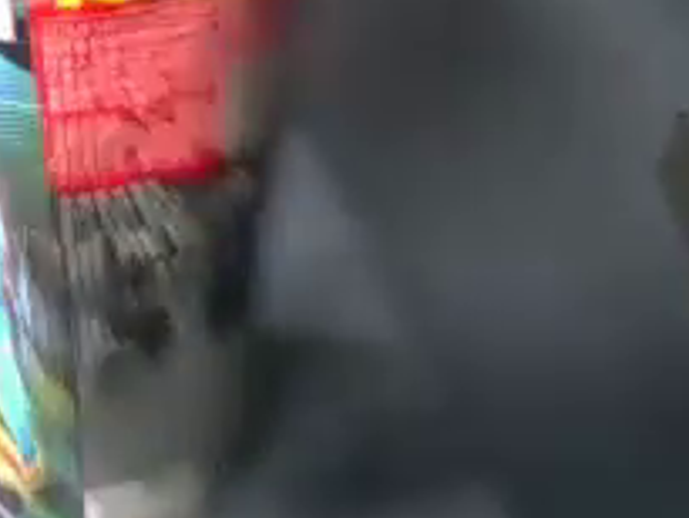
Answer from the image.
Question: By what amount is the spot at pixel (653, 31) deeper than the spot at pixel (556, 445)?
Answer: Approx. 3.4in.

Question: Need the closer of the spot at pixel (472, 482) and the spot at pixel (391, 1) to the camera.
Answer: The spot at pixel (472, 482).

Question: What's the range from the camera to the spot at pixel (354, 401)?
Answer: Approx. 11.7in.

Question: The spot at pixel (401, 227) — depth?
Answer: Approx. 13.0in.

Question: how far is it the spot at pixel (354, 401) to the spot at pixel (391, 1)
Answer: Approx. 6.0in.

Question: How far into the scene is the spot at pixel (546, 368), counting from the camera?
Answer: Approx. 12.3in.

